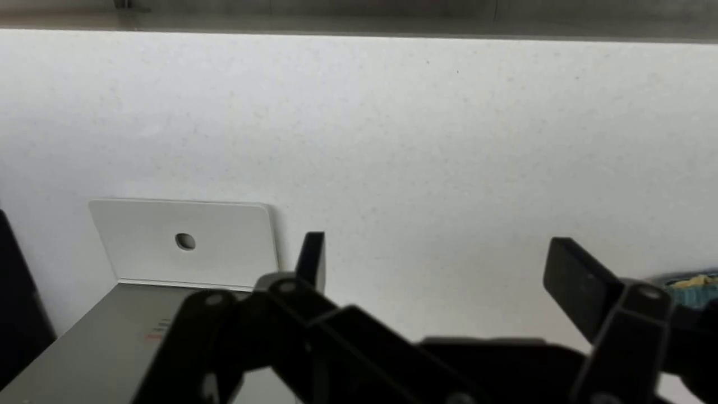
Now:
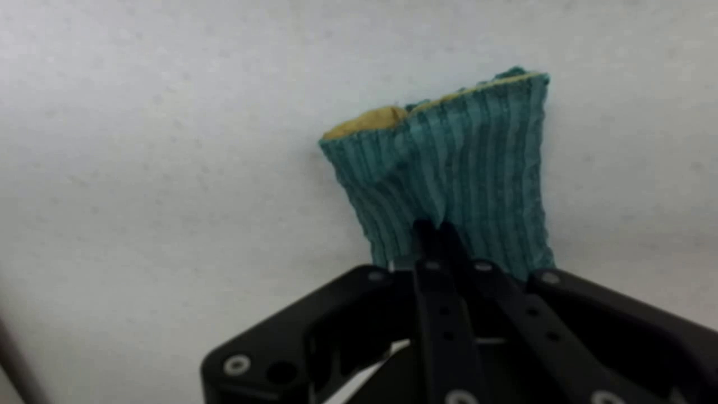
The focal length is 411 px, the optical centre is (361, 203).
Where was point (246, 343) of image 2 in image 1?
on the gripper
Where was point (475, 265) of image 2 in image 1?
on the gripper
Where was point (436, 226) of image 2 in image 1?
moved
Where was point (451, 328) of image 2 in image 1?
on the gripper
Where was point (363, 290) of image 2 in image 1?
on the gripper
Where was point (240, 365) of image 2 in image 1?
on the gripper
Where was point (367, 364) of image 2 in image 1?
on the gripper
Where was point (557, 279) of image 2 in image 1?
on the gripper
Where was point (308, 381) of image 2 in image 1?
on the gripper
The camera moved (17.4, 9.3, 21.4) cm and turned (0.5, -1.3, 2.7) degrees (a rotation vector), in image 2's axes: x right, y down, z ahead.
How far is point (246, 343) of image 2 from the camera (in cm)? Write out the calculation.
Same point in image 1: it moves with the camera, so can't triangulate
Estimated depth ≈ 9.1 cm
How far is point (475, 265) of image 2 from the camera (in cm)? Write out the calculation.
Same point in image 1: it moves with the camera, so can't triangulate
Estimated depth ≈ 12.9 cm
